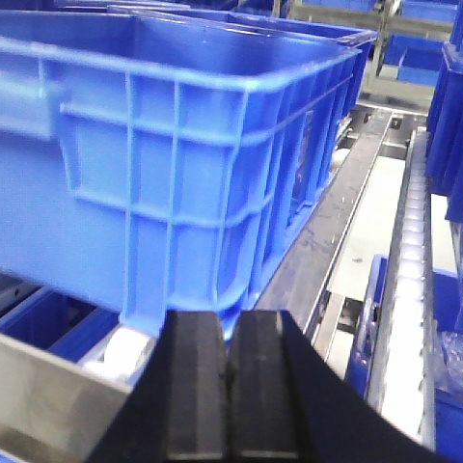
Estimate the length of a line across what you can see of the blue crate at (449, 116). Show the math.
Real size ≈ 17.0 cm
Endpoints: (434, 191), (462, 58)
Size in pixels = √((462 - 434)² + (191 - 58)²) = 136 px
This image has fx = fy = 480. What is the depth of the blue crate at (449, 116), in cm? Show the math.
Distance = focal length × real size / size in pixels = 480 × 17.0 / 136 = 60.0 cm
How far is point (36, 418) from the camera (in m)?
0.273
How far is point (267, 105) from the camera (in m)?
0.250
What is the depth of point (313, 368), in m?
0.089
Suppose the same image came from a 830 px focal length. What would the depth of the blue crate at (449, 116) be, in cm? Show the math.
Distance = focal length × real size / size in pixels = 830 × 17.0 / 136 = 103.8 cm
